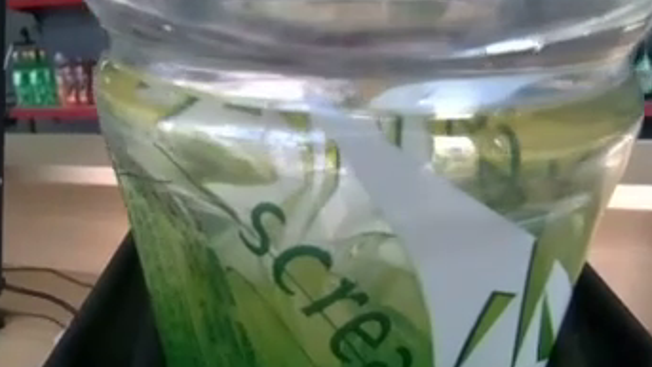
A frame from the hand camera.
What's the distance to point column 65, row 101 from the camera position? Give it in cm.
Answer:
244 cm
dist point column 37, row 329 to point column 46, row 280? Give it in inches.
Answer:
5 in
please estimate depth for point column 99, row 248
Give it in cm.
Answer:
72 cm
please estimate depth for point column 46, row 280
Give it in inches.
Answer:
27 in
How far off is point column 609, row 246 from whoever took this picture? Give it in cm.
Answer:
53 cm
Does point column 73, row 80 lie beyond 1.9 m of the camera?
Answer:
Yep
